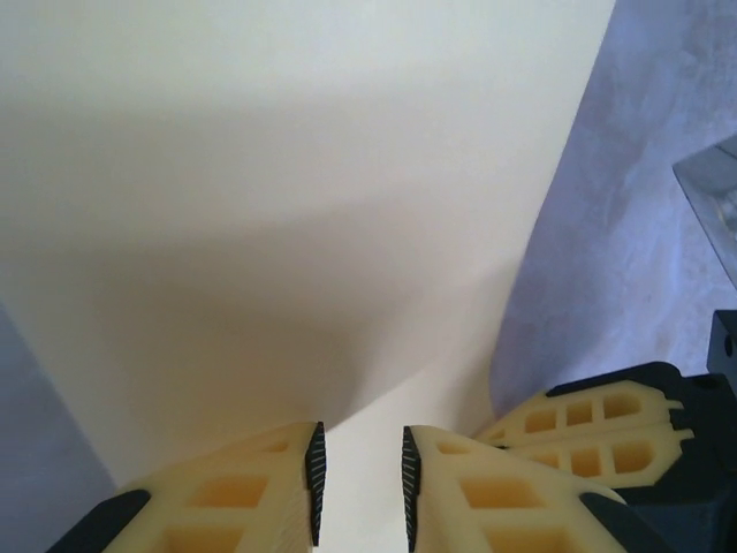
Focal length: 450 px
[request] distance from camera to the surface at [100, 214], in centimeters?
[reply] 7.9 cm
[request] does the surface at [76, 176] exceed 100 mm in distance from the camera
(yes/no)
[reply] no
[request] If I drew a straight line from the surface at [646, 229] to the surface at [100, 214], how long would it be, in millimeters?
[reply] 235 mm
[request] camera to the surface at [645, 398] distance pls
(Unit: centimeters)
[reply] 13.0 cm
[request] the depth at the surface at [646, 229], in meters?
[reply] 0.221 m
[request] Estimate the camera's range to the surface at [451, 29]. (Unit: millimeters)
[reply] 126 mm
